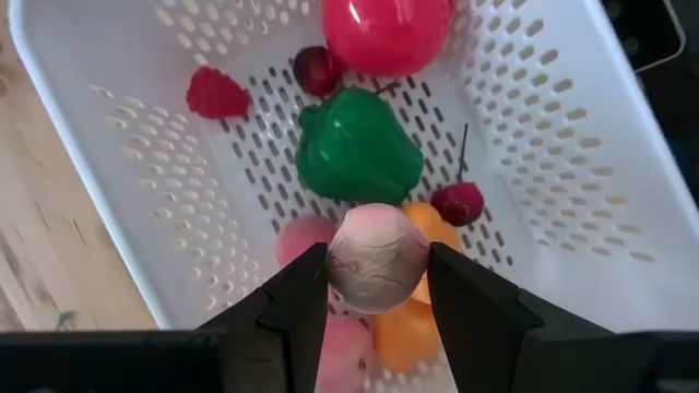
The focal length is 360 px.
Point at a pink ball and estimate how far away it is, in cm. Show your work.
Position in the image: (311, 229)
Endpoints: (276, 249), (330, 221)
Size in pixels = √((330 - 276)² + (249 - 221)²) = 61 px
True size ≈ 2.9 cm
Distance from the camera = focal length · true size / size in pixels = 360 · 2.9 / 61 = 17.1 cm
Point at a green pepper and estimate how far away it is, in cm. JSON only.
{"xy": [360, 159], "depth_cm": 13.9}
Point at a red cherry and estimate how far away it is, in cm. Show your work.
Position in the image: (457, 201)
Endpoints: (450, 186), (468, 223)
Size in pixels = √((468 - 450)² + (223 - 186)²) = 41 px
True size ≈ 1.9 cm
Distance from the camera = focal length · true size / size in pixels = 360 · 1.9 / 41 = 16.7 cm
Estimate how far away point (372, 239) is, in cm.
9.9
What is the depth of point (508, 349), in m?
0.062
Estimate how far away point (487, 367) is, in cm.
6.9
